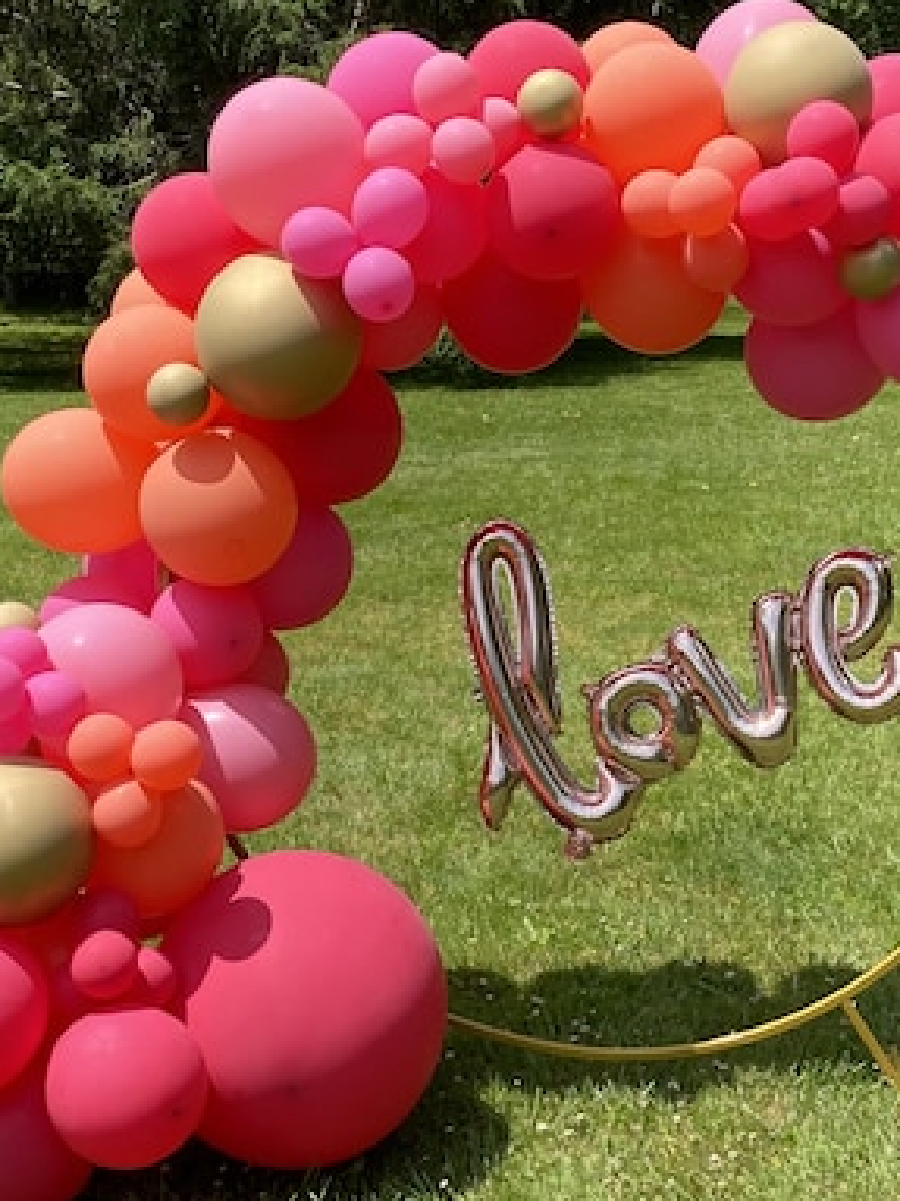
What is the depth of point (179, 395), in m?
3.605
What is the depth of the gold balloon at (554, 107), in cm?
369.1
